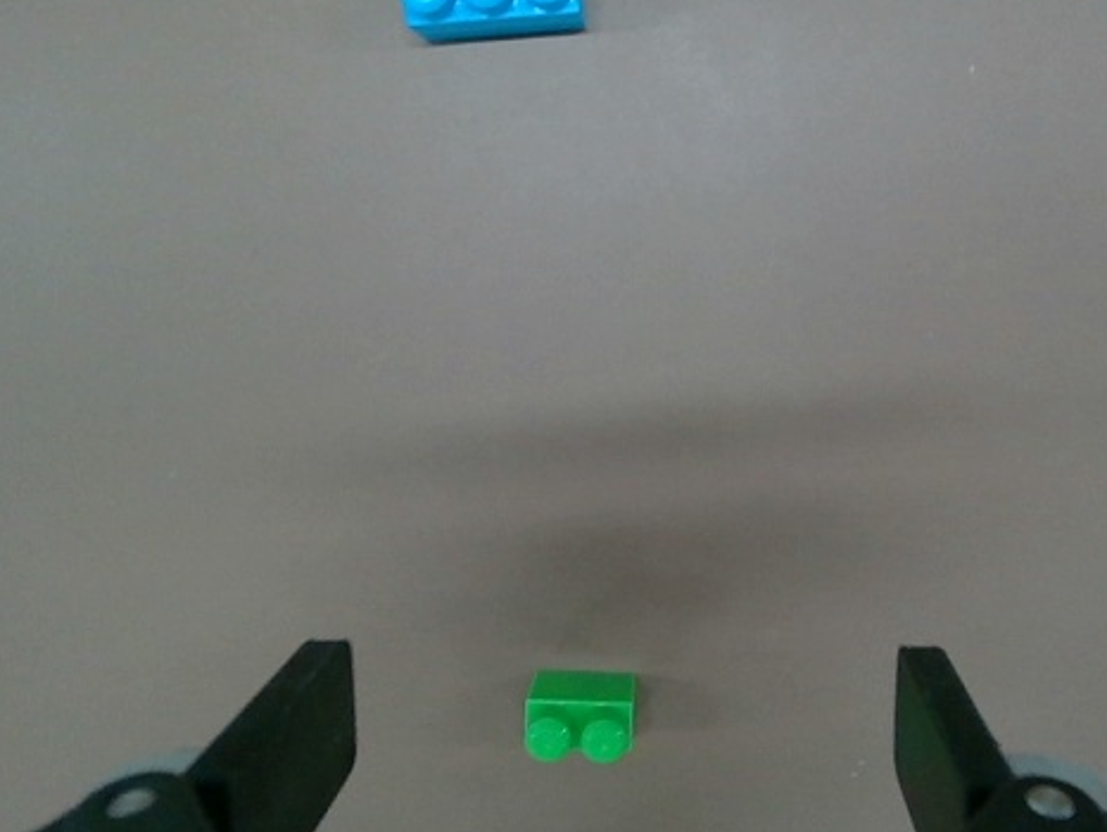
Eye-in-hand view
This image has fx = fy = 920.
the green two-stud brick length estimate (cm): 6
width of the green two-stud brick (cm): 5
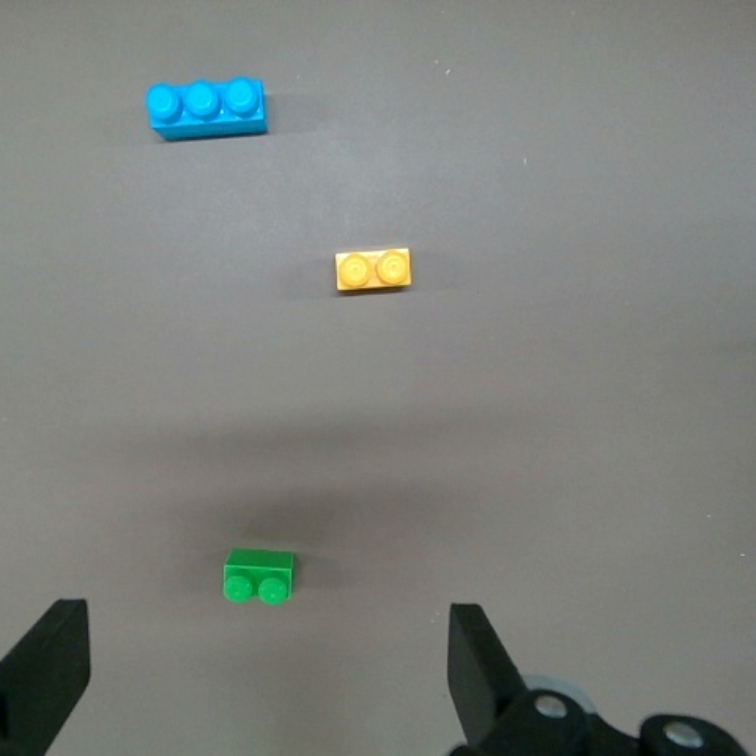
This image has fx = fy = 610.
the blue three-stud brick at <202, 109> length estimate (cm): 9
width of the blue three-stud brick at <202, 109> (cm): 5
